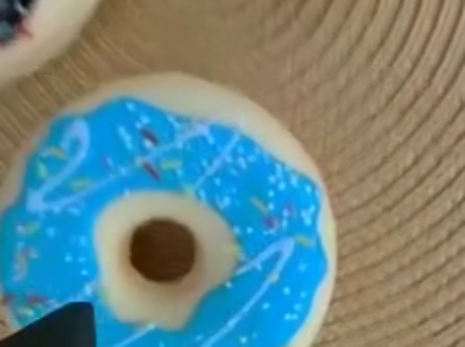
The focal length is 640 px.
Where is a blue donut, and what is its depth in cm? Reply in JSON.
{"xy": [120, 149], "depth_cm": 13.6}
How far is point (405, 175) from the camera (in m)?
0.165
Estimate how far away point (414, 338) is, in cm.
17.1
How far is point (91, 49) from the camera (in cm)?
16.2
